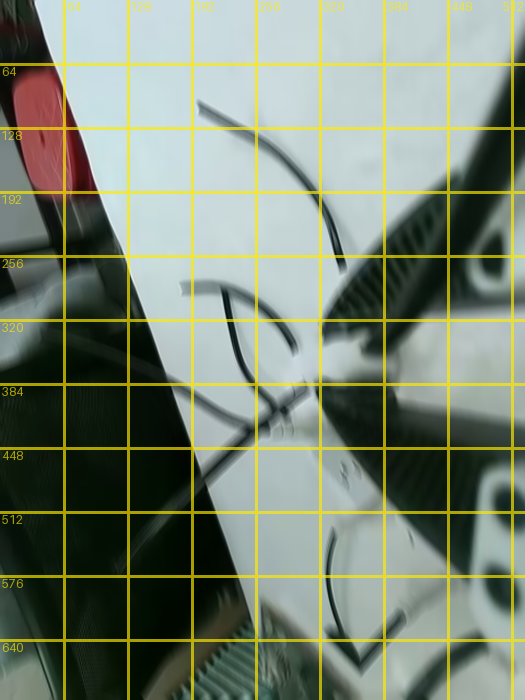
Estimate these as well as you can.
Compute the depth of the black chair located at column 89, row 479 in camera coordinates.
It's 20.3 inches away.

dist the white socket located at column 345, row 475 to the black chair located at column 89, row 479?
Roughly 12.8 inches.

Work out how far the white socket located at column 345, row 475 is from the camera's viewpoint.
It's roughly 11.7 inches from the lens.

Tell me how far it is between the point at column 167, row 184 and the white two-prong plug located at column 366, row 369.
Straight line: 11.7 inches.

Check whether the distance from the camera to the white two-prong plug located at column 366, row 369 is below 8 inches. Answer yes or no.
Yes.

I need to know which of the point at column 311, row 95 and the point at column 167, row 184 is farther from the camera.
The point at column 167, row 184 is more distant.

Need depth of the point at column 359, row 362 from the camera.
Roughly 4.6 inches.

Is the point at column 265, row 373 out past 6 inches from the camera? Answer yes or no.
Yes.

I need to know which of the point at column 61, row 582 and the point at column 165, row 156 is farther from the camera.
That would be the point at column 61, row 582.

